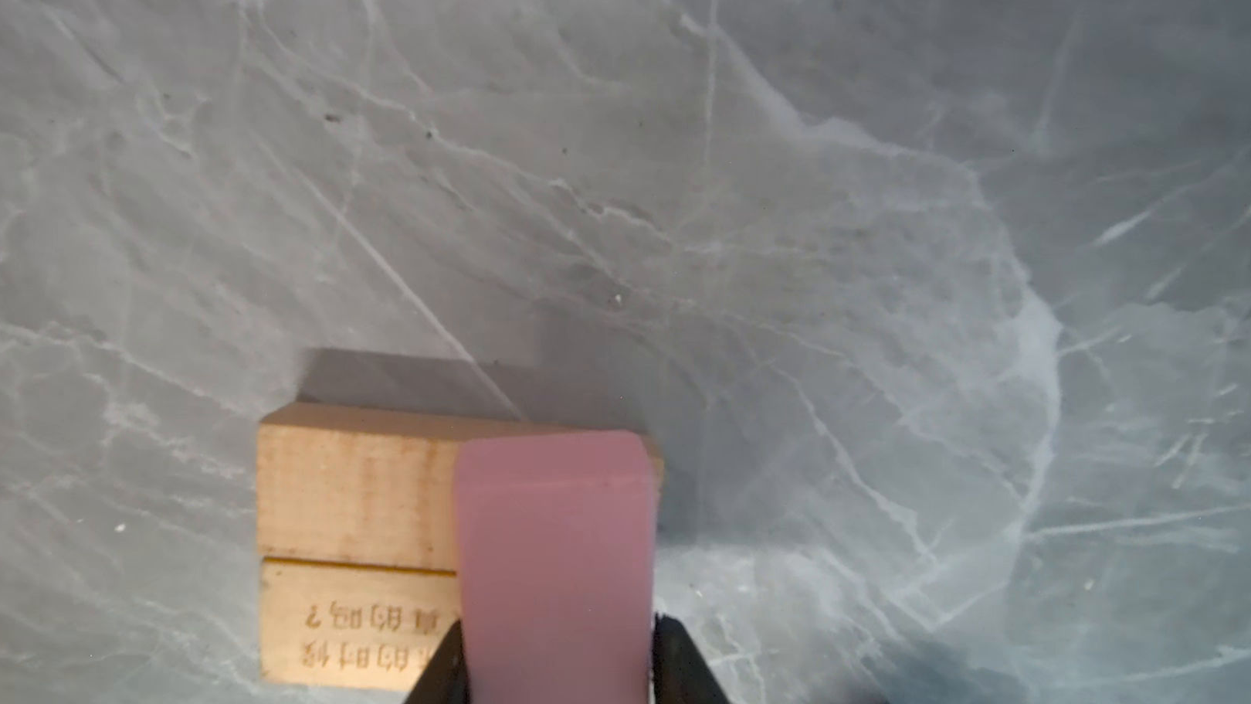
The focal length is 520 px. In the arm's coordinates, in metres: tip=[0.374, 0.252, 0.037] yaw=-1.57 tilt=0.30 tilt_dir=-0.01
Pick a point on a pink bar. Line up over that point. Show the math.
Pink bar: at (554, 582)
Spot straight below the gripper: (560, 647)
Gap right in the image ≈ -0.001 m
Gap up in the image ≈ 0.020 m
Image right, in the arm's axes = (cos(yaw), sin(yaw)) = (cos(-1.57), sin(-1.57)) = (0.001, -1.000)
Image up, in the arm's axes = (-sin(yaw), cos(yaw)) = (1.000, 0.001)
Move = gap right × image right + gap up × image up = -0.001 × (0.001, -1.000) + 0.020 × (1.000, 0.001) = (0.020, 0.001) m
New position = tip + move = (0.374, 0.252) + (0.020, 0.001) = (0.394, 0.253) m
Distance to move = √(0.020² + 0.001²) = 0.02002 m
Lined up already (within 0.02 m)? 0.02002 ≥ 0.02, so no
